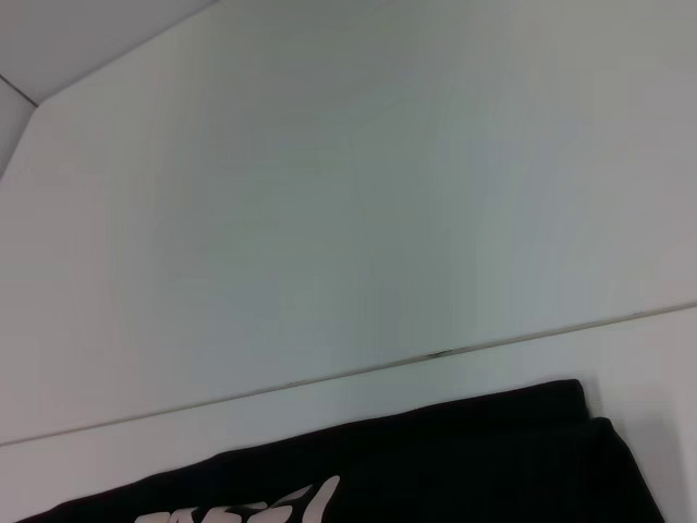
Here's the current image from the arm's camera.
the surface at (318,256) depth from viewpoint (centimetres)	51.6
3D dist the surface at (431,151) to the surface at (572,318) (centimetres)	19.2
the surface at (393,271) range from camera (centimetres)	46.4
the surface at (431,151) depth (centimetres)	51.0
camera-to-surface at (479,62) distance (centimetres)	53.8
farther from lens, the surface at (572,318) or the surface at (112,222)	surface at (112,222)
